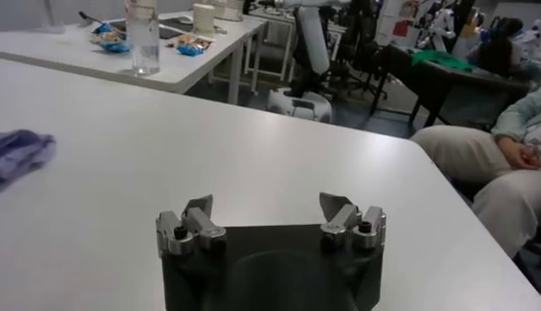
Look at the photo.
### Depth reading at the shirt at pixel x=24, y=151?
36cm

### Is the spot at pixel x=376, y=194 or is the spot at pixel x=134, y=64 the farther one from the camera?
The spot at pixel x=134, y=64

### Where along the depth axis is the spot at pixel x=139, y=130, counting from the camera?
48cm

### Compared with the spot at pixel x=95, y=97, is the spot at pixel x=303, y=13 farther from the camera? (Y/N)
Y

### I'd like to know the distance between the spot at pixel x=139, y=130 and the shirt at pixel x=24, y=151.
16cm

